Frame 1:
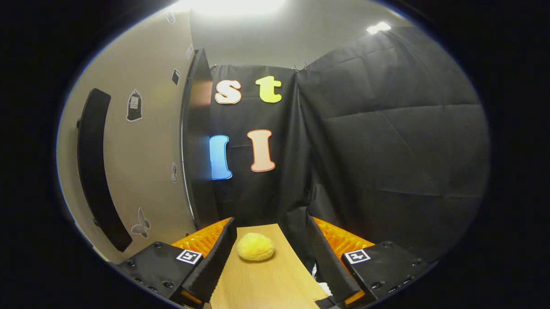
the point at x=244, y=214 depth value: 85.5 cm
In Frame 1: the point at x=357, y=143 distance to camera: 55.1 cm
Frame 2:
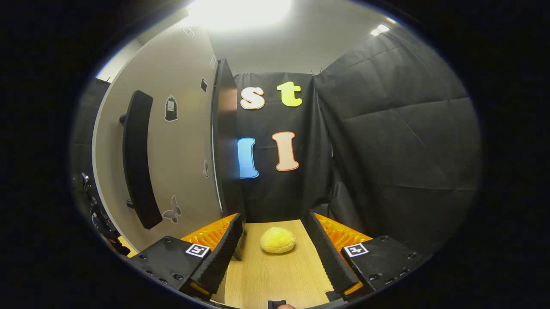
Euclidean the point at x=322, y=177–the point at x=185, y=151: 85.5 cm
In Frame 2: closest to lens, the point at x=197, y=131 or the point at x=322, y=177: the point at x=197, y=131
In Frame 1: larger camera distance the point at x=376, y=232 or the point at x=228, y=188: the point at x=228, y=188
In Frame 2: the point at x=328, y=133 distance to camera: 86.9 cm
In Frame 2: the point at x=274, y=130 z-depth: 88.9 cm
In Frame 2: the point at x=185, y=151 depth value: 21.6 cm
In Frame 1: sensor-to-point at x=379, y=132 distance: 44.7 cm
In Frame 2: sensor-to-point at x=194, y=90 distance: 22.8 cm
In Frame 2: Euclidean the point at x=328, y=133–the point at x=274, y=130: 37.4 cm
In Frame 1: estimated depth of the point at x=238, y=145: 83.8 cm
